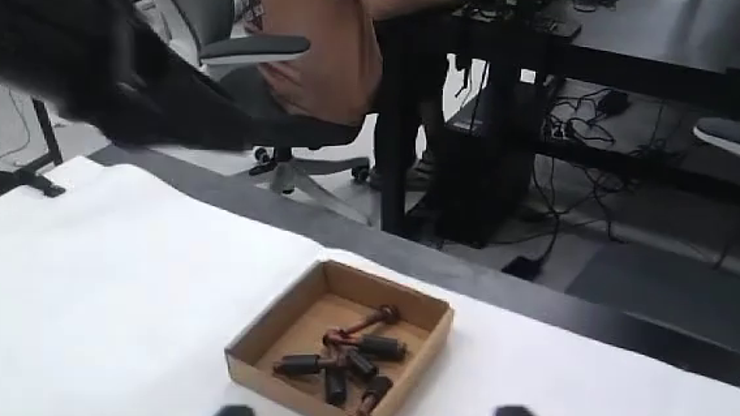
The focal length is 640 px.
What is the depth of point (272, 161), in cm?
195.3
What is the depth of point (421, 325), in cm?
62.8
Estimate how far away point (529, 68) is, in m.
1.317
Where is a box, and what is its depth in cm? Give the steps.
Position in the image: (274, 330)
Edges: (269, 306), (418, 381)
Size in pixels = √((418 - 269)² + (381 - 306)²) = 167 px
Real size ≈ 15.7 cm
Distance from the camera = focal length × real size / size in pixels = 640 × 15.7 / 167 = 60.2 cm
